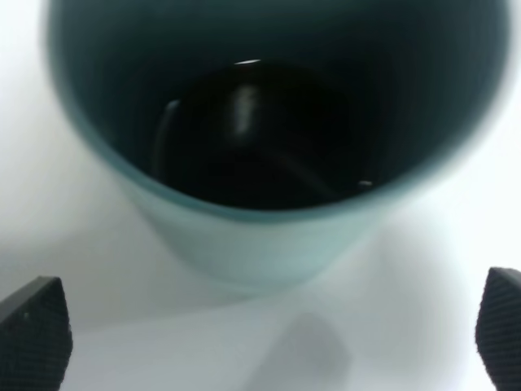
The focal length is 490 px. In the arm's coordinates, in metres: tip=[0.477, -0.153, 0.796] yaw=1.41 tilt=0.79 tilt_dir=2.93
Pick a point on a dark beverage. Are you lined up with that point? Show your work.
Dark beverage: pixel (260, 134)
Going straight down, the gripper lands at: (255, 345)
Offset right in the picture ≈ 0.002 m
Offset up in the picture ≈ 0.080 m
Picture right, in the arm's axes = (cos(yaw), sin(yaw)) = (cos(1.41), sin(1.41)) = (0.160, 0.987)
Picture up, in the arm's axes = (-sin(yaw), cos(yaw)) = (-0.987, 0.160)
Move = offset right × picture right + offset up × picture up = 0.002 × (0.160, 0.987) + 0.080 × (-0.987, 0.160) = (-0.079, 0.015) m
Goal = tip + move = (0.477, -0.153) + (-0.079, 0.015) = (0.398, -0.138) m
Length of the move = √((-0.079)² + 0.015²) = 0.080 m
Lined up (within 0.02 m)? 0.080 ≥ 0.02, so no
